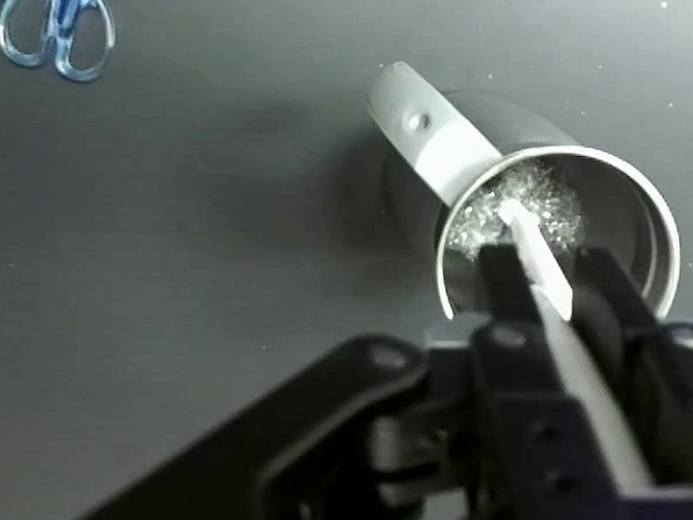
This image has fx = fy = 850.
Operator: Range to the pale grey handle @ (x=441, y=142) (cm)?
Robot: About 28.9 centimeters
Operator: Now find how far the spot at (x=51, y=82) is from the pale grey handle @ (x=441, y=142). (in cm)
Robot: About 30.2 centimeters
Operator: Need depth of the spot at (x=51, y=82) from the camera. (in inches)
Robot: About 19.8 inches
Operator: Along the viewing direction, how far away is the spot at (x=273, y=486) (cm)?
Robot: About 9.6 centimeters
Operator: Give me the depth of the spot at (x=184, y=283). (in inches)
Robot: About 21.0 inches
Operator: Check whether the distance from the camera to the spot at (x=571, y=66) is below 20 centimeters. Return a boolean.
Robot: False
